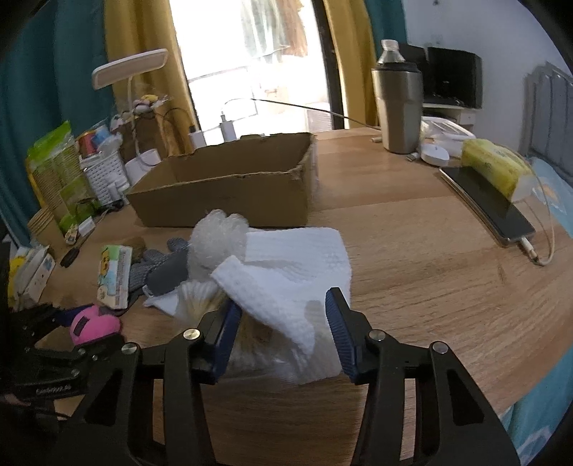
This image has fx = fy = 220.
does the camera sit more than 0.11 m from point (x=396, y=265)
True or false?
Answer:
True.
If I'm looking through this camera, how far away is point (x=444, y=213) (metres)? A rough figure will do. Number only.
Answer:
0.20
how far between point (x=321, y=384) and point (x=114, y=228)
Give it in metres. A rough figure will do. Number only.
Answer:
0.42
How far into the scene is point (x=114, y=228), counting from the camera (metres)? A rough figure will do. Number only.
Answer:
0.33
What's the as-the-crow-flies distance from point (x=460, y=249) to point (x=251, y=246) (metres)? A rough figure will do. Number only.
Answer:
0.19
